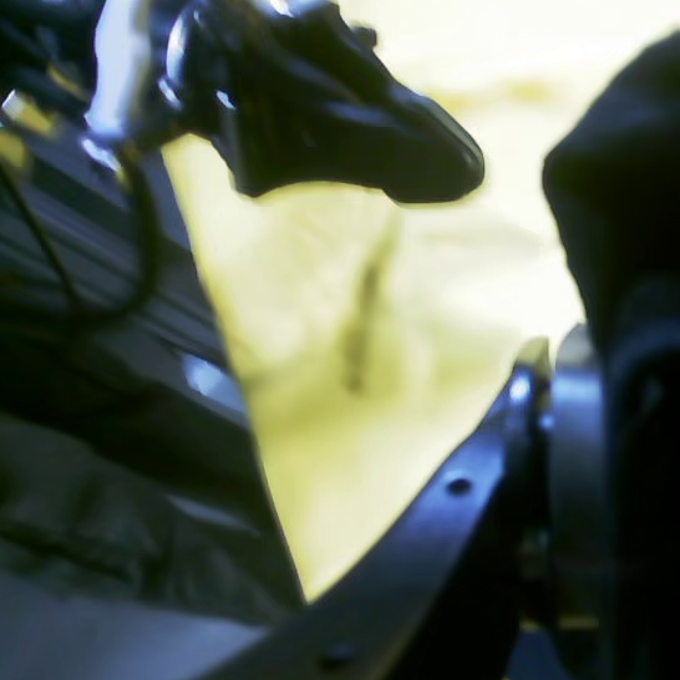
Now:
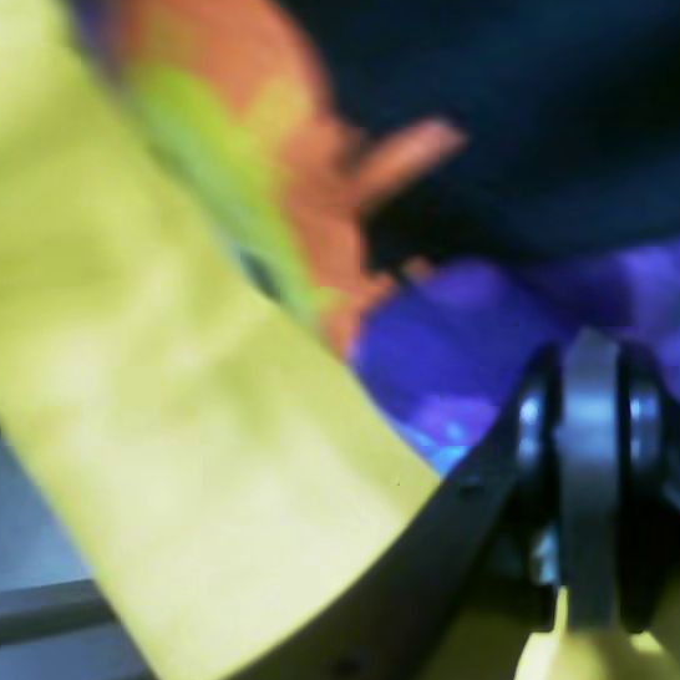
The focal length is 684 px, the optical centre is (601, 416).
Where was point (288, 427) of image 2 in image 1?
out of view
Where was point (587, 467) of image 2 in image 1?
moved
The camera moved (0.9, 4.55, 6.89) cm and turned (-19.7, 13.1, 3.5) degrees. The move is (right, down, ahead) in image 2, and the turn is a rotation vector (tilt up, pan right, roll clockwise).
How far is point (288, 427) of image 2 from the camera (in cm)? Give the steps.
In image 1: out of view, so can't triangulate
Depth by eye: about 17.3 cm
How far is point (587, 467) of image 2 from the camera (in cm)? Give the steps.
In image 1: it moved, so can't triangulate
Depth by eye: about 9.2 cm
